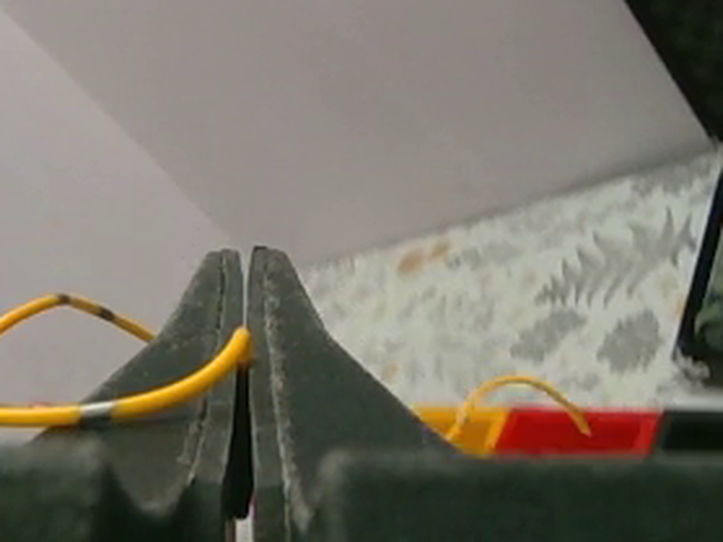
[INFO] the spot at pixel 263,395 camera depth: 9.4 cm
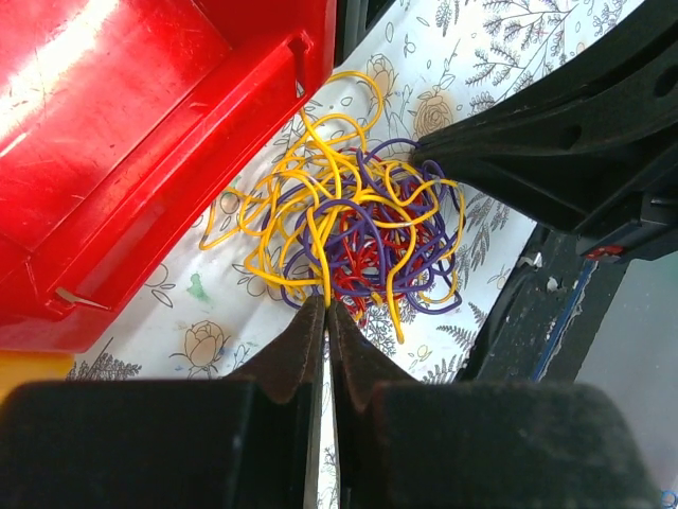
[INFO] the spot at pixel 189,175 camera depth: 11.3 cm
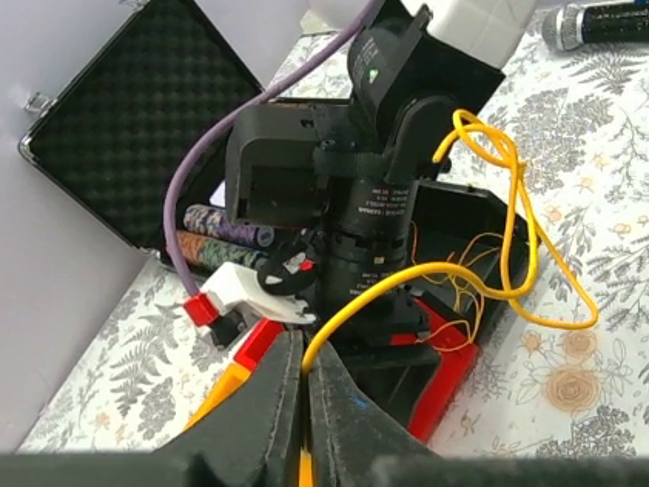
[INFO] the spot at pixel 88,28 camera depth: 75.2 cm
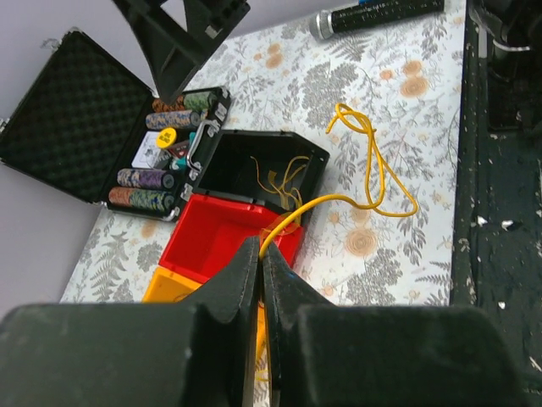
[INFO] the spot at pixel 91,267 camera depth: 68.1 cm
